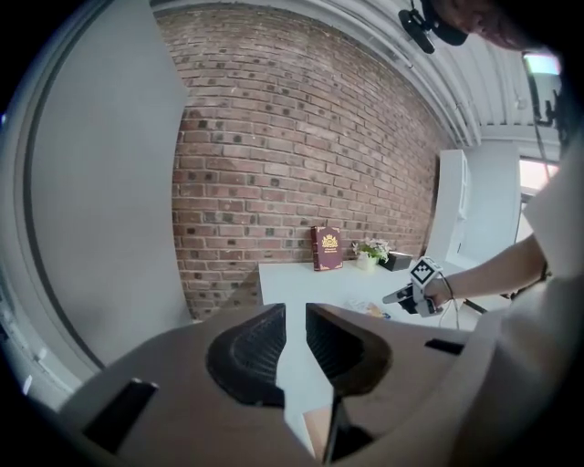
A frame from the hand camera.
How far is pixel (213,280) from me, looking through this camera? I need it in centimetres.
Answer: 62.1 cm
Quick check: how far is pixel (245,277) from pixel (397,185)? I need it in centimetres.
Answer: 120.2 cm
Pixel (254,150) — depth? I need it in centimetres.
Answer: 53.8 cm
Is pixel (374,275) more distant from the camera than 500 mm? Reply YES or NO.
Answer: YES
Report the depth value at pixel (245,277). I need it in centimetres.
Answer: 67.4 cm
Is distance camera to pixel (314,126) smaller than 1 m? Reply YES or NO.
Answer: YES
